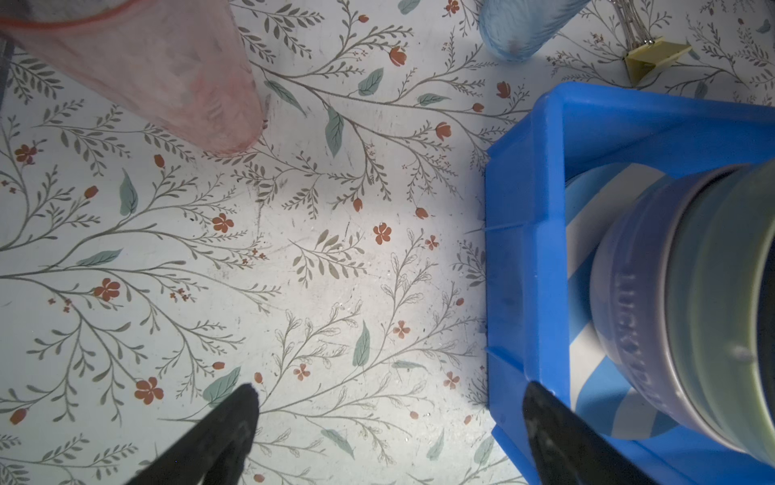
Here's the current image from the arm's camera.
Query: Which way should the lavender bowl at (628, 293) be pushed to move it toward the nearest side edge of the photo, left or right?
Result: right
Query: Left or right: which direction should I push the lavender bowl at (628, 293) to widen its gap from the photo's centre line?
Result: right
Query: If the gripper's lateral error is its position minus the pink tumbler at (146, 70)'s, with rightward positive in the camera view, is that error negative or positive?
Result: positive
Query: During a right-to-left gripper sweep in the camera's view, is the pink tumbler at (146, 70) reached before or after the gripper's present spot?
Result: after
